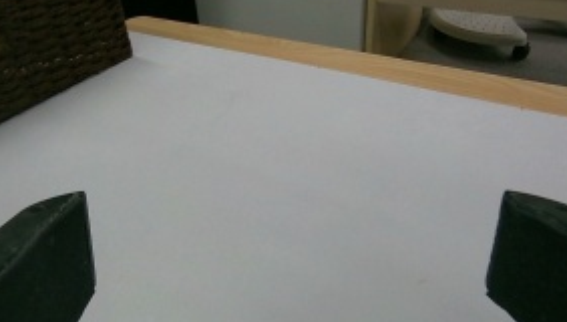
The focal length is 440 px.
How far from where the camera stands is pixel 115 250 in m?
0.286

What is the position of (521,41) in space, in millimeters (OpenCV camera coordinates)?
(882, -443, 1709)

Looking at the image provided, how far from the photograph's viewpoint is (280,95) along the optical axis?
44.1cm

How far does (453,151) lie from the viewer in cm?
35.0

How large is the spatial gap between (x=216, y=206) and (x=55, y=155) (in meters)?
0.174

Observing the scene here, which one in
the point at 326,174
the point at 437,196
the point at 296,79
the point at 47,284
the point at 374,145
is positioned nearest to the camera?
the point at 47,284

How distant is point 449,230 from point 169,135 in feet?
0.808

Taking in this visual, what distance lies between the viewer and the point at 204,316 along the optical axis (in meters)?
0.243

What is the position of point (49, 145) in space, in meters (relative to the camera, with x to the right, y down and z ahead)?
(-0.219, -0.014, 0.394)

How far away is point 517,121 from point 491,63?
153.5 centimetres

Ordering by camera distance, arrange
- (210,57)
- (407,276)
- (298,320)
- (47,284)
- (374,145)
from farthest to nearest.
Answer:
(210,57) > (374,145) > (407,276) > (298,320) > (47,284)

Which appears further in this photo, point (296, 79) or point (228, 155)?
point (296, 79)

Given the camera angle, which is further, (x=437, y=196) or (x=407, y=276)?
(x=437, y=196)

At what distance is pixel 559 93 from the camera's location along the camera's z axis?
1.464ft

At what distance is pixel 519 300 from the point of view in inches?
3.24

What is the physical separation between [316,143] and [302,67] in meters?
0.145

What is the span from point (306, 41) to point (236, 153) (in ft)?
4.428

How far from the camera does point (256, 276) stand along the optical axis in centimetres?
26.4

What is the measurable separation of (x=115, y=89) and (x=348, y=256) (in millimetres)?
335

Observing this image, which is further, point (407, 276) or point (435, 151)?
point (435, 151)

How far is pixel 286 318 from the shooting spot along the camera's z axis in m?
0.240

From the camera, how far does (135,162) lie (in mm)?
366

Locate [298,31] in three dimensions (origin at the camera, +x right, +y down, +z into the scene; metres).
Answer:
(0.052, -0.474, 1.631)
